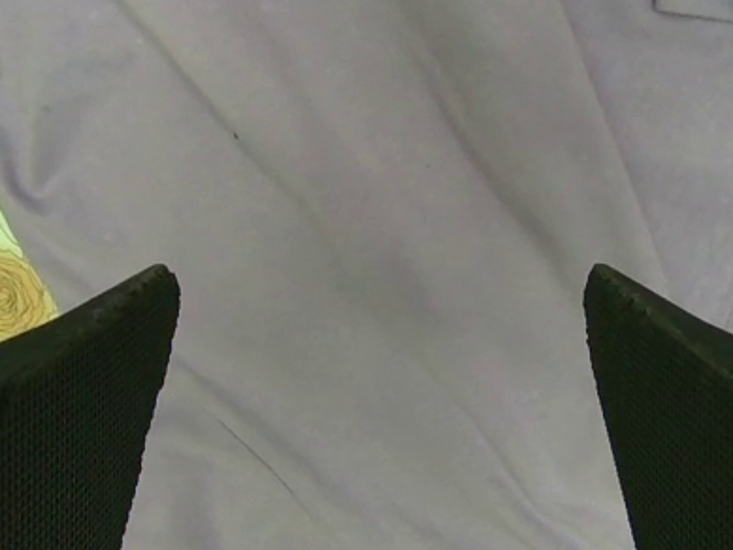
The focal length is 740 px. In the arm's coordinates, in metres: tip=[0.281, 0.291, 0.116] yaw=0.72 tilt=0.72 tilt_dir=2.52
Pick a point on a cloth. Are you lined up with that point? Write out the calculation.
Cloth: at (328, 21)
Where the gripper would land, going straight down: (442, 190)
Offset right in the image ~ -0.038 m
Offset up in the image ~ 0.056 m
Image right, in the arm's axes = (cos(yaw), sin(yaw)) = (cos(0.72), sin(0.72)) = (0.752, 0.659)
Image up, in the arm's axes = (-sin(yaw), cos(yaw)) = (-0.659, 0.752)
Move = offset right * image right + offset up * image up = -0.038 * (0.752, 0.659) + 0.056 * (-0.659, 0.752) = (-0.065, 0.017) m
New position = tip + move = (0.281, 0.291) + (-0.065, 0.017) = (0.216, 0.308) m
Distance to move = sqrt((-0.065)**2 + 0.017**2) = 0.067 m
Lined up (within 0.02 m)? 0.067 >= 0.02, so no
